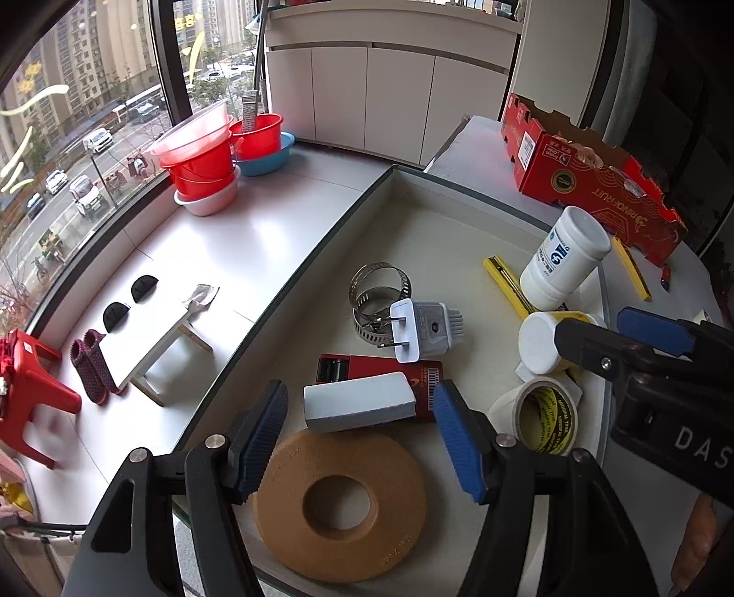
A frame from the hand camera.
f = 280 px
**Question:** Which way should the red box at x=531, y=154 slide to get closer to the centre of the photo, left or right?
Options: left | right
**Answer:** left

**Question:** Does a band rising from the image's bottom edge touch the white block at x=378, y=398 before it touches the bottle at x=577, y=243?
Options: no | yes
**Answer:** yes

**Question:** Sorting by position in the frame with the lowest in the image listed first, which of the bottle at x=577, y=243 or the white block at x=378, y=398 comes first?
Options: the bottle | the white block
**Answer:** the white block

